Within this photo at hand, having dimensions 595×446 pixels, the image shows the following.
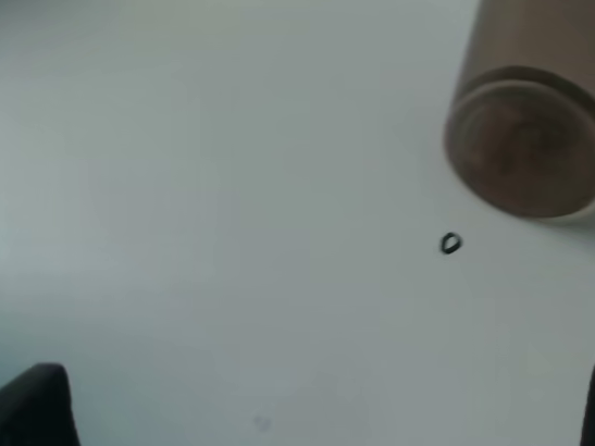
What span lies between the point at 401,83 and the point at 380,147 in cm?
3.7

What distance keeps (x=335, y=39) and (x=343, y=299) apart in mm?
126

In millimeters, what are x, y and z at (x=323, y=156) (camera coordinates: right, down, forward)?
(10, -26, 259)

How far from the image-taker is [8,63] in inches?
10.71

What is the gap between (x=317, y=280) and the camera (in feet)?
0.759

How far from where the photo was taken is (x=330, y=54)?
0.947ft

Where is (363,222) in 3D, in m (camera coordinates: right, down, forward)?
(0.025, 0.000, 0.245)

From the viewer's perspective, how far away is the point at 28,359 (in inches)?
8.33

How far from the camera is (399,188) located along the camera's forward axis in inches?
9.98

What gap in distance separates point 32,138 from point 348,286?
5.19 inches

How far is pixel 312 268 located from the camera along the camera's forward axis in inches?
9.20

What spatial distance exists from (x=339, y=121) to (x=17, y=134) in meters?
0.124

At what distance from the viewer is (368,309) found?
22.7 cm

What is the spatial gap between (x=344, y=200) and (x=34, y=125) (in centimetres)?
12.2

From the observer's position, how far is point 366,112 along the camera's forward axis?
0.894 feet

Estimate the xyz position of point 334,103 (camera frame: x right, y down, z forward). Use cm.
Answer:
(1.5, -5.0, 27.4)

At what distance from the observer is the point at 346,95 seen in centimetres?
27.7

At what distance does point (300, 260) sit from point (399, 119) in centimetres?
7.8
